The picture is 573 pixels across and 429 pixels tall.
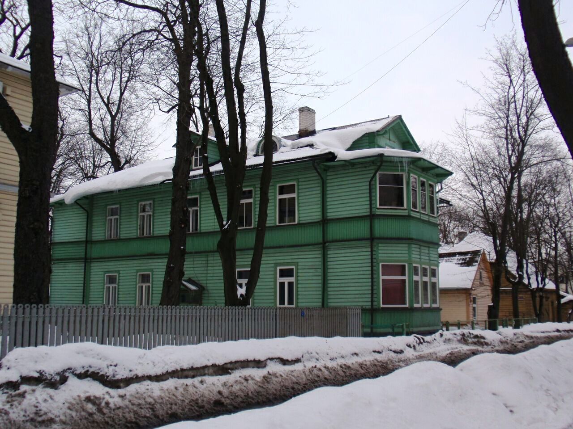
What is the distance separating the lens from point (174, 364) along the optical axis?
32.0 feet

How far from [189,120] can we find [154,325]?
647 centimetres

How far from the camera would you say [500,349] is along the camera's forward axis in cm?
1814

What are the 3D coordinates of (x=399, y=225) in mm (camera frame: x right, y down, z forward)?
(4056, 376, 20516)

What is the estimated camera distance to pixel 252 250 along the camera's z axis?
23.2m

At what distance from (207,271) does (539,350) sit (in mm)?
13683

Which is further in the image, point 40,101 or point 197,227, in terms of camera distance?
point 197,227

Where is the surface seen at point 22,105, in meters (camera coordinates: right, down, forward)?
(-8.34, -3.45, 18.11)

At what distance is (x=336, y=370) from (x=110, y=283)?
58.3 feet

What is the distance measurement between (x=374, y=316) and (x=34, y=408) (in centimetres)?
1418

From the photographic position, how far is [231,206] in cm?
1558

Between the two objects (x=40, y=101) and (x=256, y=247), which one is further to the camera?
(x=256, y=247)

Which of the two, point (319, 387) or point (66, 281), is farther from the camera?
point (66, 281)

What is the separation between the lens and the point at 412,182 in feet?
70.6

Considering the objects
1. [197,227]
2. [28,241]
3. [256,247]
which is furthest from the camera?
[197,227]

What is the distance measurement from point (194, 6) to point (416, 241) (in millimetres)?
11138

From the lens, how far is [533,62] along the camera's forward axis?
26.0ft

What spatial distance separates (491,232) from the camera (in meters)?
29.2

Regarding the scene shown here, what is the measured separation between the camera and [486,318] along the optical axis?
3553 cm

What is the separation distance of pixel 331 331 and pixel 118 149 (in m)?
27.1

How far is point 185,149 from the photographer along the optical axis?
16.0 metres

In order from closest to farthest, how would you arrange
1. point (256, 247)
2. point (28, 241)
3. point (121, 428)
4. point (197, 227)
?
point (121, 428), point (28, 241), point (256, 247), point (197, 227)

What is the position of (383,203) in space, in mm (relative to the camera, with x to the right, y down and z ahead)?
(3520, -397, 20750)
